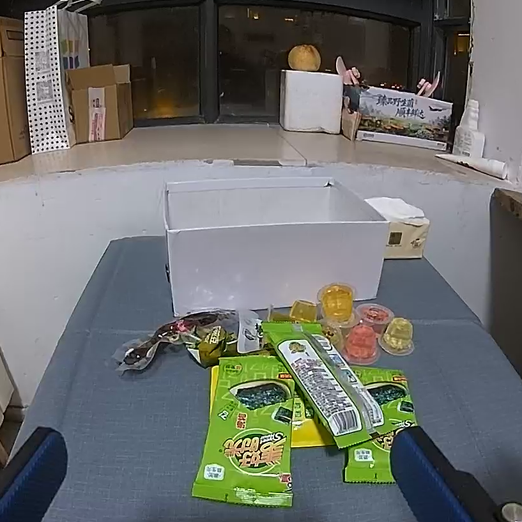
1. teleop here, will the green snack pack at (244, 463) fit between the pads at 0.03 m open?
No
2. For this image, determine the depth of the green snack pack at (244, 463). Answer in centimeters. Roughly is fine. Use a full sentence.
From where the picture was taken, the green snack pack at (244, 463) is about 30 cm away.
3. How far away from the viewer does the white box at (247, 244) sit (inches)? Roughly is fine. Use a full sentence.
Along the camera's viewing axis, the white box at (247, 244) is 18 in out.
